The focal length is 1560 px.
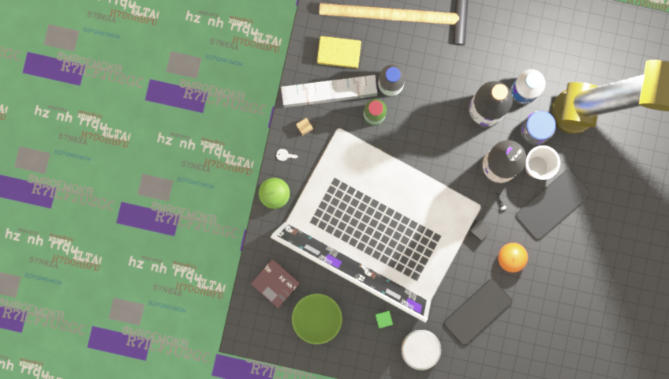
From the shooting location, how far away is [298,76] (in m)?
3.388

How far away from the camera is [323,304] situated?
3.344 metres

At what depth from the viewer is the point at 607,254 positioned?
335.9 centimetres

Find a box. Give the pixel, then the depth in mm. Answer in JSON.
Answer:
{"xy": [329, 91], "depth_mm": 3339}

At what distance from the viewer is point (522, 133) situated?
3351mm

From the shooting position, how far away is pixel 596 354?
3343 millimetres

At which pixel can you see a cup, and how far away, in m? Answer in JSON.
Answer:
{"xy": [542, 163], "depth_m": 3.369}

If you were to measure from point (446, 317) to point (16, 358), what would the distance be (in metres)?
1.324

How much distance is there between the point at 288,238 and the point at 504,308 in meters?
0.511

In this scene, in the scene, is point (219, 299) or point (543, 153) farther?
point (219, 299)

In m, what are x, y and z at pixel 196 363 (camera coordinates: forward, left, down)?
(4.099, 0.364, 0.457)

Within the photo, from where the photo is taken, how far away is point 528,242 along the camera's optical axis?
3.361 meters

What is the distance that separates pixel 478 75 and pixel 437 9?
0.554 ft

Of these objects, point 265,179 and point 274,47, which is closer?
point 265,179

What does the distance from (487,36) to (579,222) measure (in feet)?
1.471

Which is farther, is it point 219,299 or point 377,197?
point 219,299

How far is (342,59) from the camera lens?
3359 mm

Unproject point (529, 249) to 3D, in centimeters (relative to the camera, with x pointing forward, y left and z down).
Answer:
(336.0, -42.1, 12.8)

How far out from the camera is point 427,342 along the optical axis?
331.1 centimetres
